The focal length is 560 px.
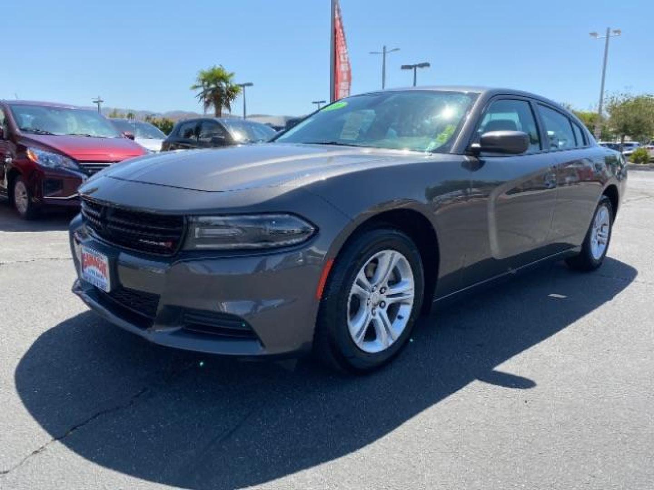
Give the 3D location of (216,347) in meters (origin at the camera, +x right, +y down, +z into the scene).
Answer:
(-0.46, 0.42, 2.33)

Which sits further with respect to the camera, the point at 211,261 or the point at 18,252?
the point at 18,252

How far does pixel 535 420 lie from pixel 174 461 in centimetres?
155

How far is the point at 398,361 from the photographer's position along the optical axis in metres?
3.05

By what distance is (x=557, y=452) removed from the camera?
89.0 inches

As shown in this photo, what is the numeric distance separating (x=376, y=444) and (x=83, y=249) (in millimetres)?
1720

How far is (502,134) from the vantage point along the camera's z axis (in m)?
3.17

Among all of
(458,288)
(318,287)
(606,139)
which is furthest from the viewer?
(606,139)

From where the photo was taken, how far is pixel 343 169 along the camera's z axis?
266 cm

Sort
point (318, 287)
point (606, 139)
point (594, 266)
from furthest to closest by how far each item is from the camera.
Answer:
point (606, 139), point (594, 266), point (318, 287)

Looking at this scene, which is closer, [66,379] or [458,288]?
[66,379]

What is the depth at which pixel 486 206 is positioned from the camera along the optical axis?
10.9ft

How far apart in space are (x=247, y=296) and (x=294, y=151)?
119cm

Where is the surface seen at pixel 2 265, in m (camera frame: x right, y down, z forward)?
(-2.72, 0.17, 4.71)

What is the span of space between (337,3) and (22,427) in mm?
13250

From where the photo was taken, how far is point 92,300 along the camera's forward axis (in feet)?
9.14

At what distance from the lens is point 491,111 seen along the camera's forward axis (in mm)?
3639

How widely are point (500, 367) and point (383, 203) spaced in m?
1.14

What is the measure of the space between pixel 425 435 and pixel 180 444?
100cm

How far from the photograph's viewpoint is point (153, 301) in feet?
8.04

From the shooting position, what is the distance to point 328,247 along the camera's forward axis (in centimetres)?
242

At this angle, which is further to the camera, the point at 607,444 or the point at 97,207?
the point at 97,207

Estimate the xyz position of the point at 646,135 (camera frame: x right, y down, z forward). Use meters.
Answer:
(19.04, -6.54, 33.47)
